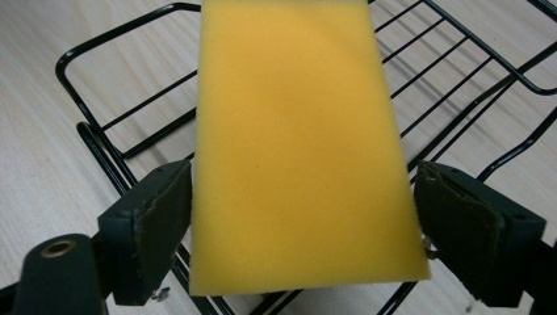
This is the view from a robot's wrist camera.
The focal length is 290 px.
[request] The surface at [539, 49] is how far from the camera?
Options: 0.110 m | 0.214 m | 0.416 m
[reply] 0.214 m
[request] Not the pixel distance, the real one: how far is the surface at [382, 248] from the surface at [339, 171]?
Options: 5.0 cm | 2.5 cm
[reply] 2.5 cm
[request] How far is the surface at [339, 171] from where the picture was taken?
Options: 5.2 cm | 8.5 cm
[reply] 8.5 cm
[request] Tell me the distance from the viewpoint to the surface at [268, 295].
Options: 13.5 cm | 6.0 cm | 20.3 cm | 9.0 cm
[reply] 13.5 cm
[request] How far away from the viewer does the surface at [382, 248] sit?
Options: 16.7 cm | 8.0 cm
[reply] 8.0 cm
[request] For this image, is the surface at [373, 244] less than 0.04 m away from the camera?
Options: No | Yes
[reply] No
